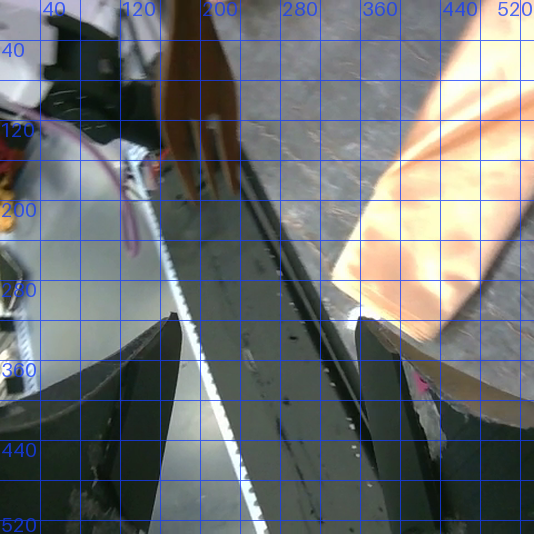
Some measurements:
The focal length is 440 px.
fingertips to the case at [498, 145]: 19.4 cm.
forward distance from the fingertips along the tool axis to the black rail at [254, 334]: 12.2 cm.
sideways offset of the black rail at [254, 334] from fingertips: Left 1.4 cm.
